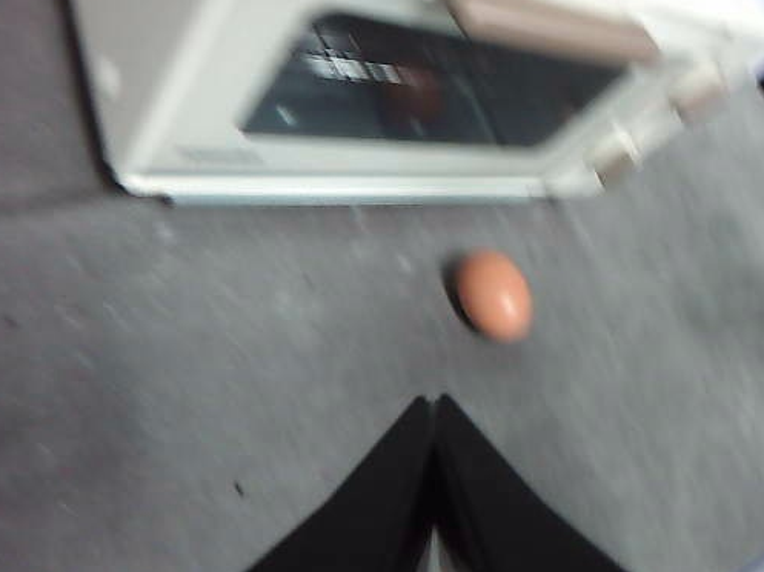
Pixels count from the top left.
For the fingertips to be even with the egg, the arm must advance 29.4cm.
Centering the tool tip on the egg calls for a sideways translation of 3.5cm to the right.
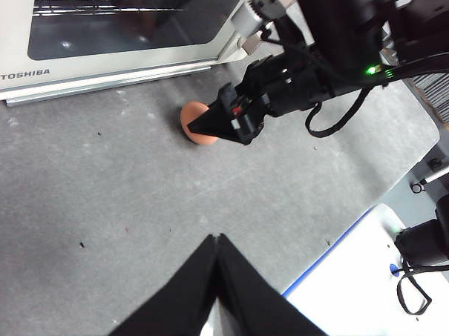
For the fingertips to be even with the egg, the arm must advance 30.4cm.
Centering the tool tip on the oven calls for a sideways translation of 13.9cm to the left.
